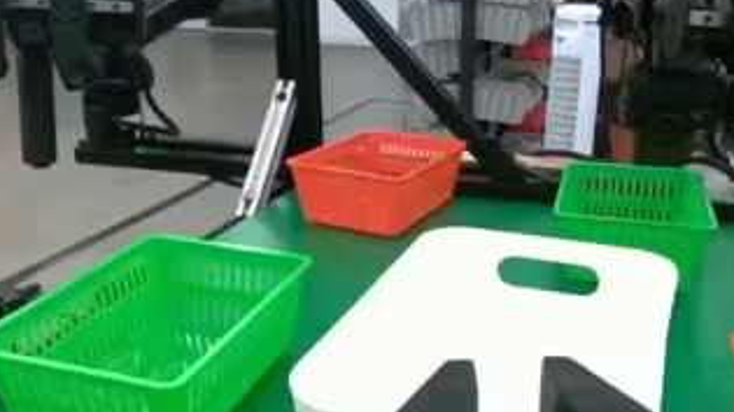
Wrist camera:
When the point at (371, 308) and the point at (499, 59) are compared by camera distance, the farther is the point at (499, 59).
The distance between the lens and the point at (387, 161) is 75.0 cm.
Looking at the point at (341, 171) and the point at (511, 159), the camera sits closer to the point at (341, 171).
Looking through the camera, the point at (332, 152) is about 71.0 cm away.
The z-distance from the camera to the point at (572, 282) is 53.7 cm.
